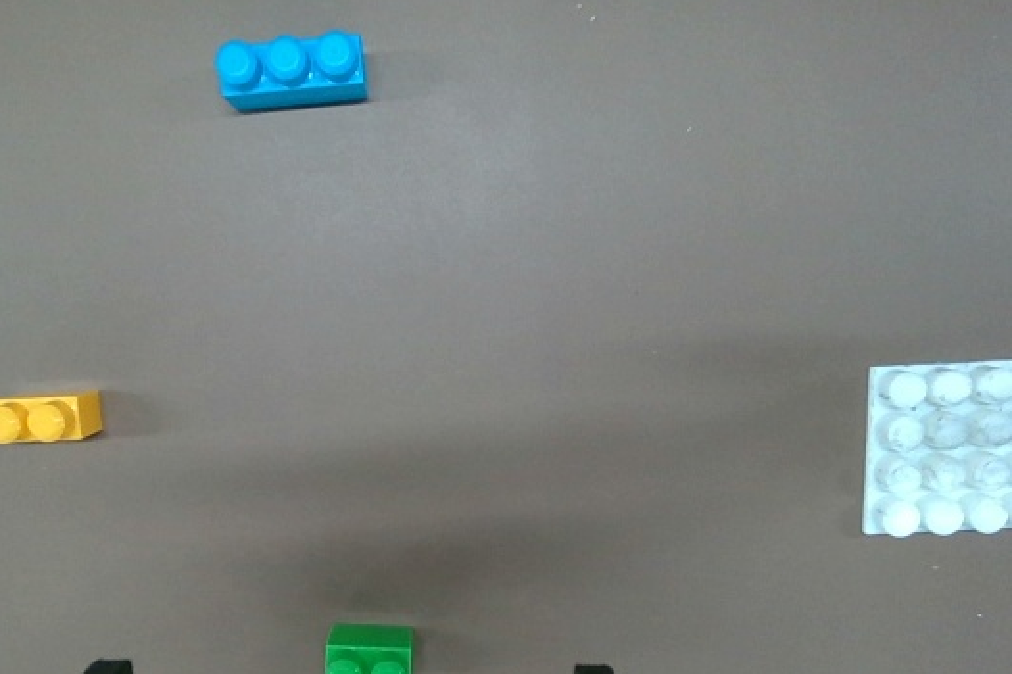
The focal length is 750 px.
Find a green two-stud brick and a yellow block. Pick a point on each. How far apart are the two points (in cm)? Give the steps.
Green two-stud brick: pixel (365, 653), depth: about 53.7 cm
Yellow block: pixel (33, 417), depth: about 50.5 cm
Offset in the image plane: about 28.3 cm
Depth offset = 53.7 - 50.5 = 3.2 cm
Distance = sqrt(offset in the image plane^2 + depth offset^2) = sqrt(28.3^2 + 3.2^2) = 28.5 cm
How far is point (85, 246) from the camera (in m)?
0.539
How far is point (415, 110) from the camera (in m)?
0.521
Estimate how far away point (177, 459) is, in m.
0.561
